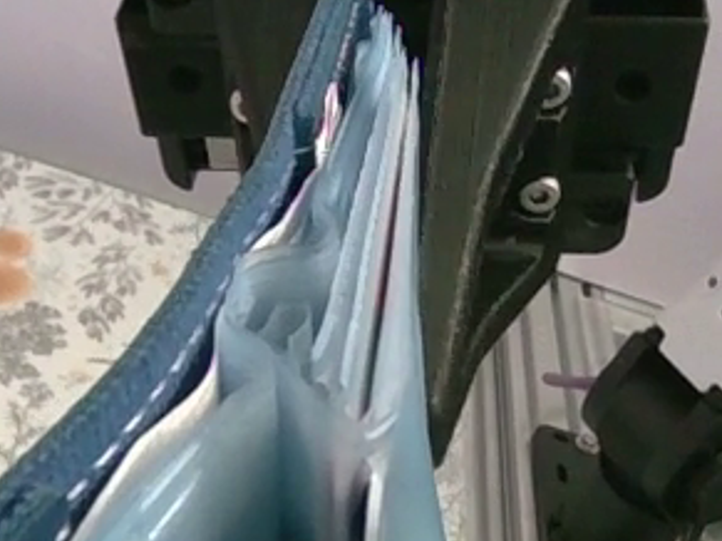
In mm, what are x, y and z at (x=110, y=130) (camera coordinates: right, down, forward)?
(-193, -106, 837)

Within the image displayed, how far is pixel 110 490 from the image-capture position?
68 millimetres

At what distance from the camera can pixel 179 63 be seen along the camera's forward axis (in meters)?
0.193

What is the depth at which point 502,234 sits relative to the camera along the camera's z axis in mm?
188

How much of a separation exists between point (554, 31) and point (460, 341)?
4.8 centimetres

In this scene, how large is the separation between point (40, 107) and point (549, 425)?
448 millimetres

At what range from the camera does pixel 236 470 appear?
7.8 centimetres

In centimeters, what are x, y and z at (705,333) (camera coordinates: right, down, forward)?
(16.7, 3.1, 52.3)

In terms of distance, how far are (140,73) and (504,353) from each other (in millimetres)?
601

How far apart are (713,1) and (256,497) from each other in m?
0.762

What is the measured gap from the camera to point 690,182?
2.768 ft

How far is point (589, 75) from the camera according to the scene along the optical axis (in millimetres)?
191

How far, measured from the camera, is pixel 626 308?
0.881 metres

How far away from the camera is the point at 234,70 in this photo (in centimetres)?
15.8

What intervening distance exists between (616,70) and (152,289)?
0.537 meters

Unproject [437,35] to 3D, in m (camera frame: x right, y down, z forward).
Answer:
(0.011, -0.033, 0.159)

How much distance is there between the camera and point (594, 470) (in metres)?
0.612

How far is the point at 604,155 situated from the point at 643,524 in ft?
1.349
